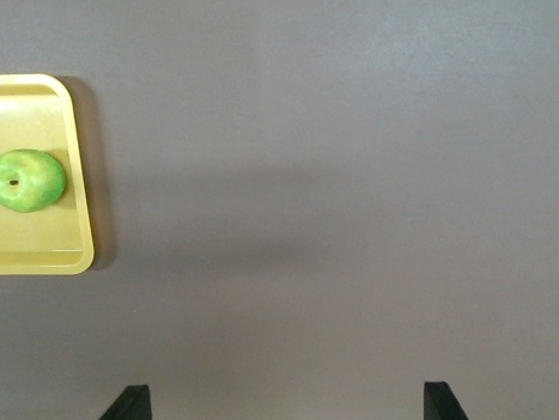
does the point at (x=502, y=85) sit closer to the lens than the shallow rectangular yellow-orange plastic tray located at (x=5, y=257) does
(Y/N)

Y.

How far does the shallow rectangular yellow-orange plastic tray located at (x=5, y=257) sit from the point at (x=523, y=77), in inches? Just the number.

29.0

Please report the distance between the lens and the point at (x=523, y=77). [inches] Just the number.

21.2

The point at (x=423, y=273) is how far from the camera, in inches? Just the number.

24.2

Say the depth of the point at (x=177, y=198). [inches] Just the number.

25.2

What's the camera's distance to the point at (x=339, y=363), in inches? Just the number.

26.2

